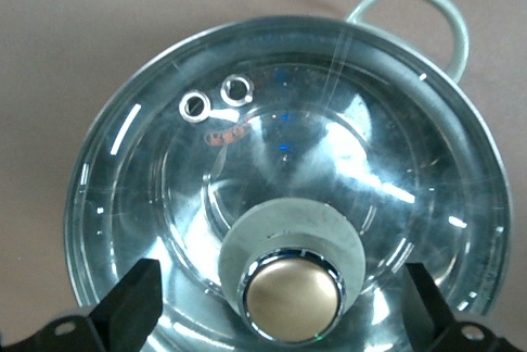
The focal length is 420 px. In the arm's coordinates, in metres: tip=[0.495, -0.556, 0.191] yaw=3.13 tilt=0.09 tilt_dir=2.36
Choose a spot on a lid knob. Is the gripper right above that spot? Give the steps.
Lid knob: pixel (292, 296)
Spot straight below the gripper: (282, 285)
Offset right in the image ≈ 0.004 m
Offset up in the image ≈ -0.004 m
Image right, in the arm's axes = (cos(yaw), sin(yaw)) = (cos(3.13), sin(3.13)) = (-1.000, 0.012)
Image up, in the arm's axes = (-sin(yaw), cos(yaw)) = (-0.012, -1.000)
Move = offset right × image right + offset up × image up = 0.004 × (-1.000, 0.012) + (-0.004) × (-0.012, -1.000) = (-0.004, 0.004) m
Goal = tip + move = (0.495, -0.556) + (-0.004, 0.004) = (0.491, -0.552) m
Distance to move = √((-0.004)² + 0.004²) = 0.006 m
Lined up (within 0.02 m)? 0.006 < 0.02, so yes
